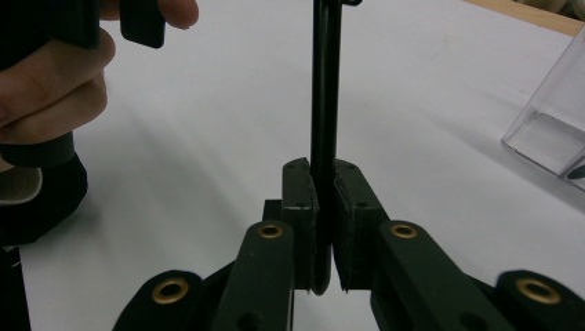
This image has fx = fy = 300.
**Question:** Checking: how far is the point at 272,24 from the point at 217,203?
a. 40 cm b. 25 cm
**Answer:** b

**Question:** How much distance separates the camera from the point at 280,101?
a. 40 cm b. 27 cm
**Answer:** b

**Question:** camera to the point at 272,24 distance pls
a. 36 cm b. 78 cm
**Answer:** a

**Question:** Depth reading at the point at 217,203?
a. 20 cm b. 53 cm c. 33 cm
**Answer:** a

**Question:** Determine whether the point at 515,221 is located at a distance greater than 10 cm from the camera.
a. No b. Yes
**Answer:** b

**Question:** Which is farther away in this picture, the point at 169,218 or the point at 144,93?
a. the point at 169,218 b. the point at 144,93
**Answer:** b

